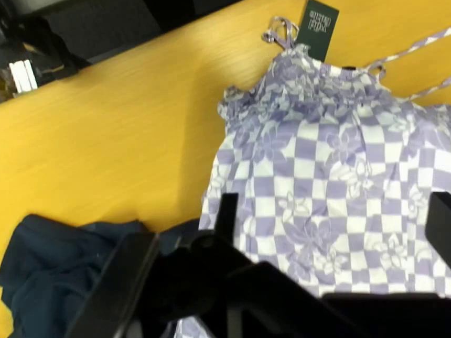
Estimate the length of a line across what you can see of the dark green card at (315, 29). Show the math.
Actual size ≈ 3.8 cm
Edge pixels: (300, 24), (331, 34)
Size in the image = √((331 - 300)² + (34 - 24)²) = 33 px
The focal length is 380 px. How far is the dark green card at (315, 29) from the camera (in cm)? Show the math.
Depth = focal length · actual size / size in the image = 380 · 3.8 / 33 = 43.8 cm
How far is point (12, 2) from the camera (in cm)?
31.4
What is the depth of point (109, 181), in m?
0.42
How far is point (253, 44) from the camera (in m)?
0.43
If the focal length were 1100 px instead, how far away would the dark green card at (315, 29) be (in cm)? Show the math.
Depth = focal length · actual size / size in the image = 1100 · 3.8 / 33 = 126.7 cm
